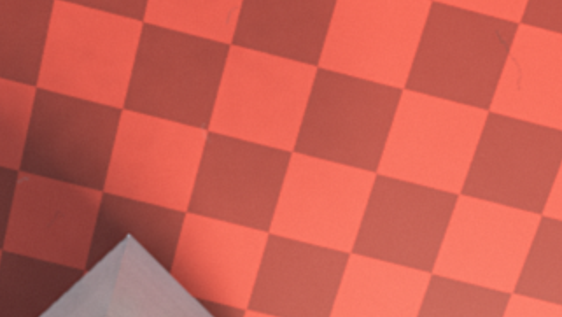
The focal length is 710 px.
Prompt: distance from camera to the point at x=118, y=34? In mm, please.
Response: 133 millimetres

Prompt: what depth is the point at x=340, y=263 at
In mm, please.
Response: 148 millimetres

Prompt: The point at x=123, y=41 — depth? In mm, please.
Response: 133 millimetres

Prompt: Find the depth of the point at x=41, y=225. In mm, please.
Response: 139 millimetres

Prompt: Depth to the point at x=60, y=20, please. In mm, please.
Response: 131 millimetres

Prompt: Between the point at x=503, y=251 and the point at x=41, y=225, how far is it? In mm, please.
Response: 93 millimetres

